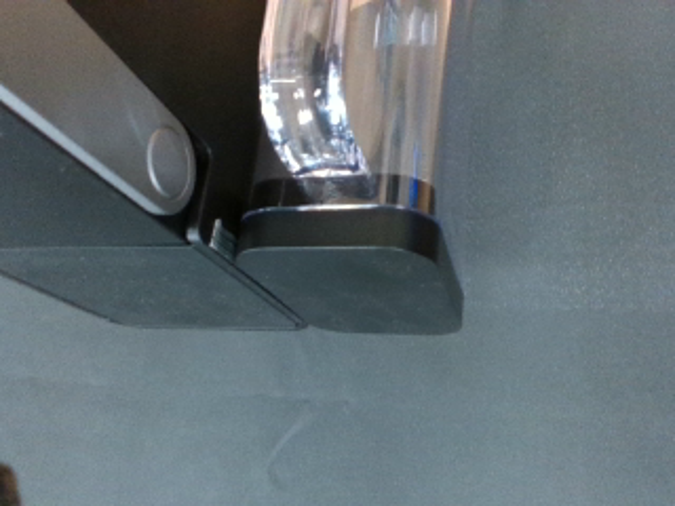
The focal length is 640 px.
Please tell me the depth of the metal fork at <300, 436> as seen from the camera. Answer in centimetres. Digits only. not found
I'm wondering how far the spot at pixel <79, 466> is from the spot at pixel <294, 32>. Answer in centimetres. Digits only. 37.9
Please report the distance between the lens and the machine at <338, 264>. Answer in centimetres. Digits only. 23.7
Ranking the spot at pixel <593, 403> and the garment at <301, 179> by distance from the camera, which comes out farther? no garment visible
